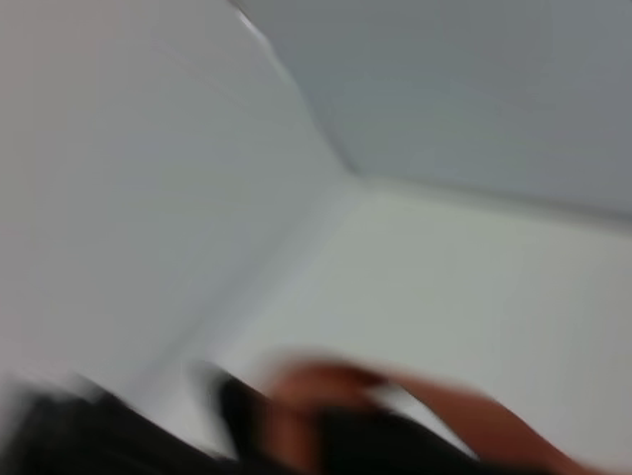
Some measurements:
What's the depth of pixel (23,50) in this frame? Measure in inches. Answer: 27.0
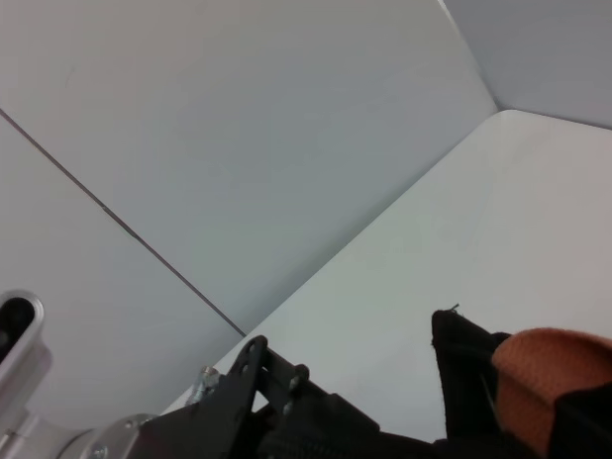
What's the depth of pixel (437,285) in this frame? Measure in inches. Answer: 21.8
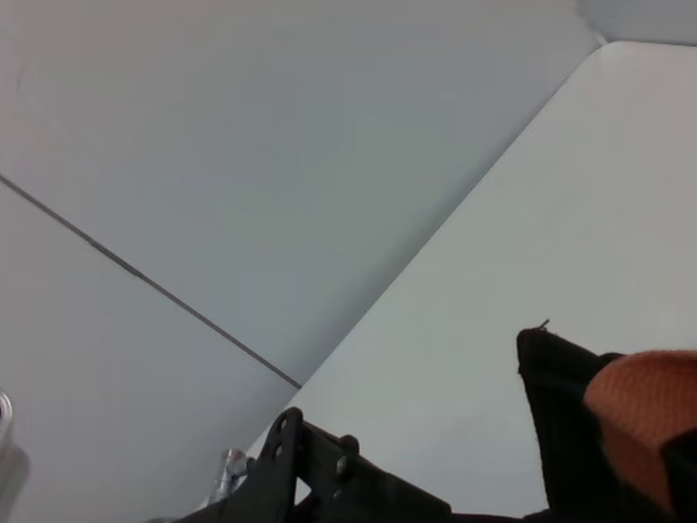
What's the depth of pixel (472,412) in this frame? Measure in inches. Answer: 20.8
